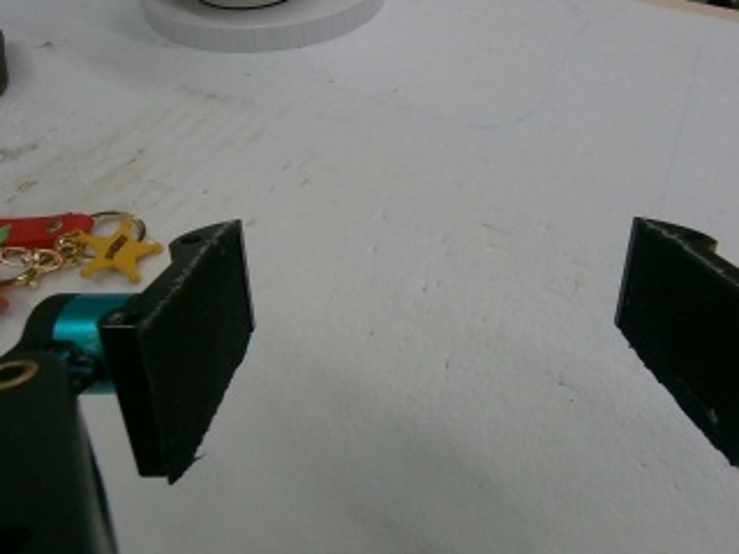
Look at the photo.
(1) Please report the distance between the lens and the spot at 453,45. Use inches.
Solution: 12.4
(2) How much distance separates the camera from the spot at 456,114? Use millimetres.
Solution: 263
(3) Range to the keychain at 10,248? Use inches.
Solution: 7.9
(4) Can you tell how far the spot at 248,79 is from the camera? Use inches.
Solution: 11.4
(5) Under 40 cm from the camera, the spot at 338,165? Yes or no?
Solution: yes
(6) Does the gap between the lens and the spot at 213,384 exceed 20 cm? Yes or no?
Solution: no
